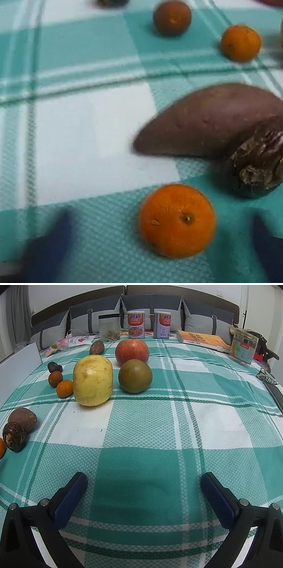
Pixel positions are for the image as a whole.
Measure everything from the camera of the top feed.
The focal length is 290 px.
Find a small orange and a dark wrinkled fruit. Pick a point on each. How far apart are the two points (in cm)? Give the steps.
Small orange: pixel (176, 220), depth ~ 11.4 cm
Dark wrinkled fruit: pixel (264, 163), depth ~ 12.6 cm
Gap in the image plane ~ 4.6 cm
Depth gap = 12.6 - 11.4 = 1.2 cm
Total distance = sqrt(gap in the image plane**2 + depth gap**2) = sqrt(4.6**2 + 1.2**2) = 4.8 cm
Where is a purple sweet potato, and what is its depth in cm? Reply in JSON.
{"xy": [210, 119], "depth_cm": 14.1}
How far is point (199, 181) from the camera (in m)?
0.152
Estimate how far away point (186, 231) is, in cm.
11.3
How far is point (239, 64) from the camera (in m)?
0.215
